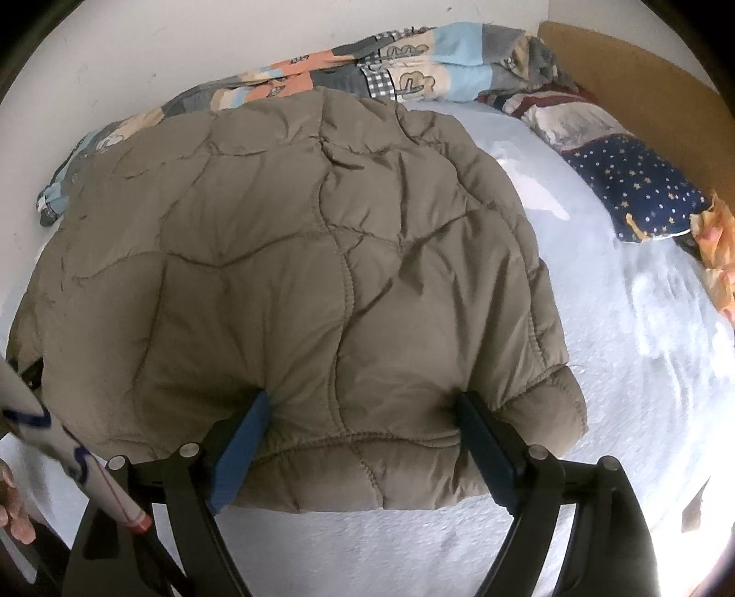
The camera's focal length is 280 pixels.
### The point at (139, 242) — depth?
120 millimeters.

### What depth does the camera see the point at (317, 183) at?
138 millimeters.

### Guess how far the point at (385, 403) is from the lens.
99 millimeters.

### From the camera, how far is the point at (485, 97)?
550 millimeters.

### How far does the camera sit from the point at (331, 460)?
94 millimeters.

